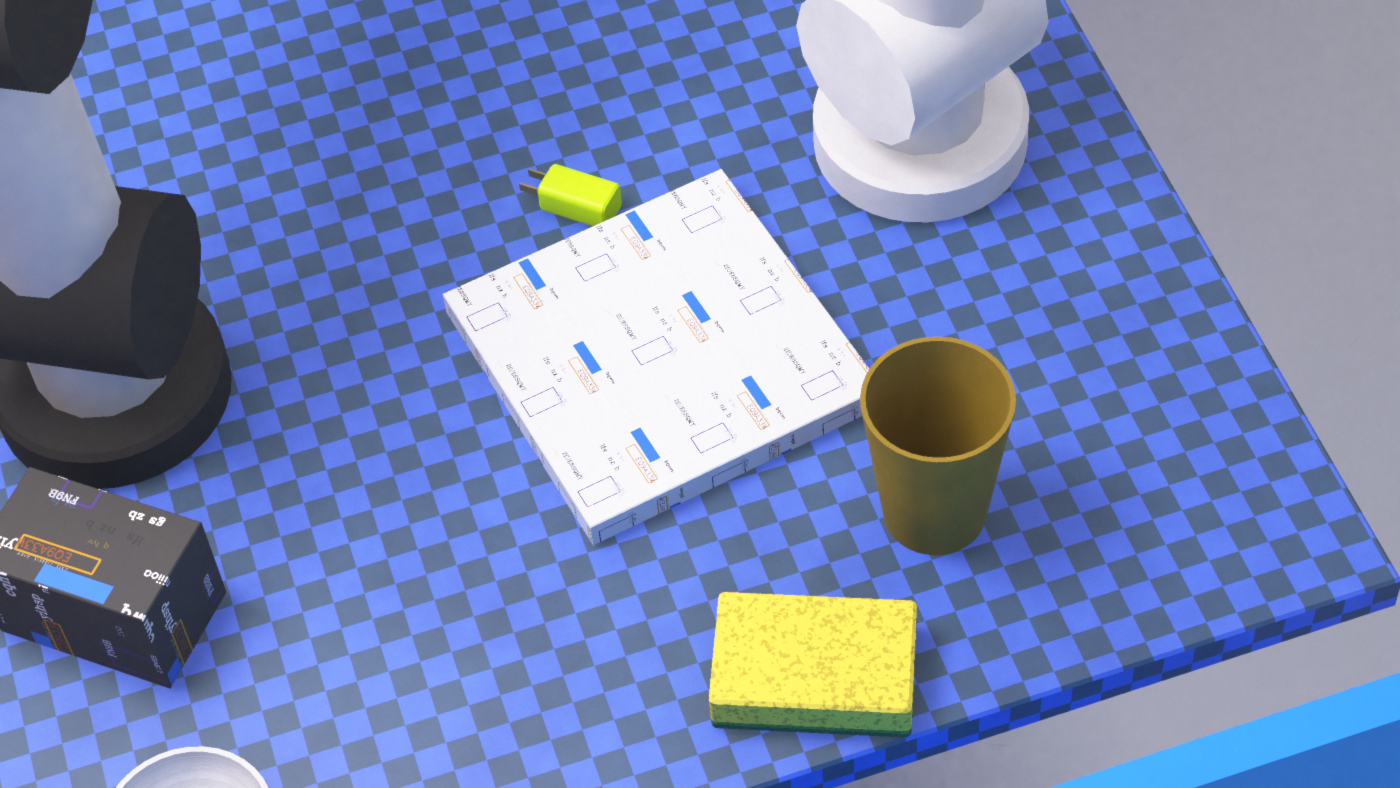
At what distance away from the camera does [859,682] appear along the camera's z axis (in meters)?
1.508

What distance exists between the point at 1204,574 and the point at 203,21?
77.6 cm

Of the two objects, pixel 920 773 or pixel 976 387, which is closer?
pixel 976 387

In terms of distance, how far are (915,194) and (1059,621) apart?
30.1 cm

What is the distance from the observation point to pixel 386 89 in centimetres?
182.6

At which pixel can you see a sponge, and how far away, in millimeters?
(813,664), 1516 millimeters

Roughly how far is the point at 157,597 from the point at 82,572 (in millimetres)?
46

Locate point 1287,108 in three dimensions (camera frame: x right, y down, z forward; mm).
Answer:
(599, -291, 2825)

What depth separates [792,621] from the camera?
153.3 cm

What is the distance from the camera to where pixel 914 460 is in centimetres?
149.4

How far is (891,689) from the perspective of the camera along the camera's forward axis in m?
1.504

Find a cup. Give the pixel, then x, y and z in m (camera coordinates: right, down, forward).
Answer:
(936, 420), at (0.135, 0.015, 1.587)

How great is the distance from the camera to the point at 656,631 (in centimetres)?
156.9

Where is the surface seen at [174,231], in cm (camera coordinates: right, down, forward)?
(-30.0, -9.3, 158.2)

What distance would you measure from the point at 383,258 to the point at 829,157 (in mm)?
287

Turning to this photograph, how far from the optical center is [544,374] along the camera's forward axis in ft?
5.430

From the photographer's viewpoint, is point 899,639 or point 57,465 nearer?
point 899,639

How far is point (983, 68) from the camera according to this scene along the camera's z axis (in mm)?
1659

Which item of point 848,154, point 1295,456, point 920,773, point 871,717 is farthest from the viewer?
point 920,773
